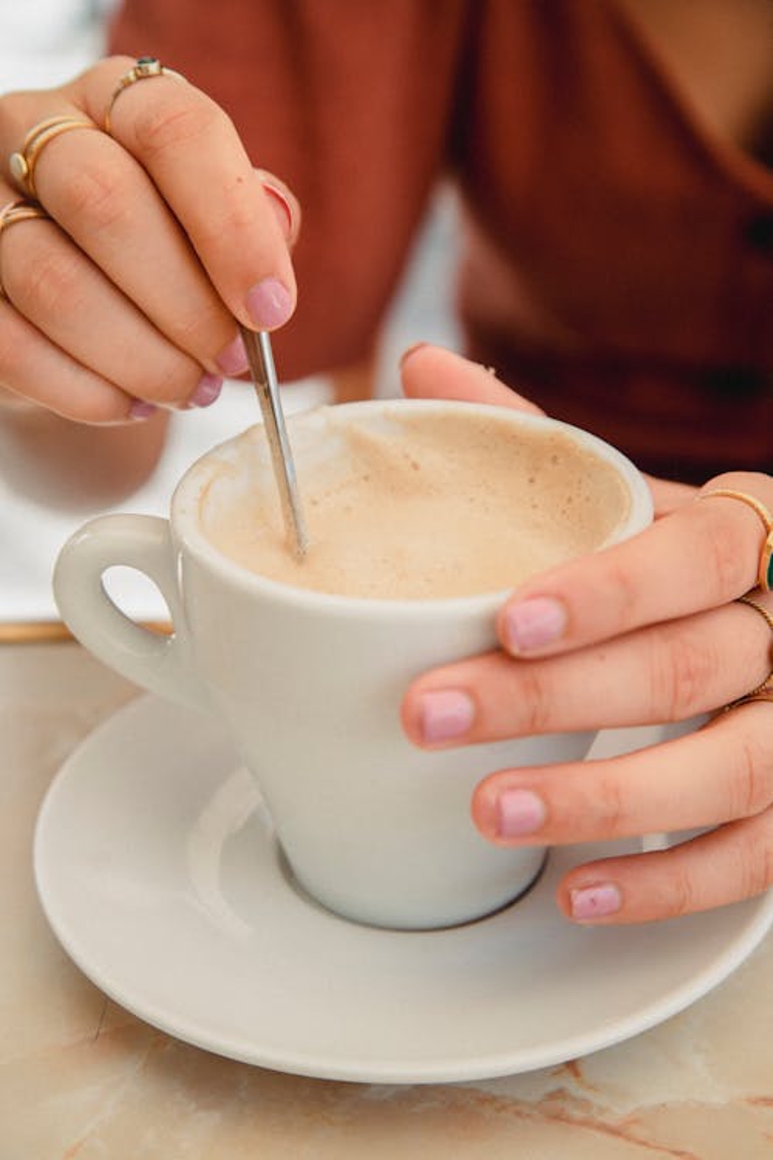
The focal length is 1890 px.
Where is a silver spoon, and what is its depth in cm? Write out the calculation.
Pixel: (277, 436)
Edges: (252, 331), (302, 557)
Apparent size = sqrt((302 - 252)**2 + (557 - 331)**2) = 231 px
True size ~ 4.5 cm
Depth = focal length * true size / apparent size = 1890 * 4.5 / 231 = 36.8 cm
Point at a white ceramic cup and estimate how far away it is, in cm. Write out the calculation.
Pixel: (328, 692)
Edges: (143, 515), (514, 896)
Apparent size = sqrt((514 - 143)**2 + (896 - 515)**2) = 532 px
True size ~ 9.6 cm
Depth = focal length * true size / apparent size = 1890 * 9.6 / 532 = 34.1 cm
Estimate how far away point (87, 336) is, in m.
0.388
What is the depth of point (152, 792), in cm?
38.8
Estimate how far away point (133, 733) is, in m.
0.403
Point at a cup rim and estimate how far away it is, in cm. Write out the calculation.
Pixel: (388, 607)
Edges: (175, 542), (643, 481)
Apparent size = sqrt((643 - 175)**2 + (542 - 481)**2) = 472 px
True size ~ 8.6 cm
Depth = focal length * true size / apparent size = 1890 * 8.6 / 472 = 34.4 cm
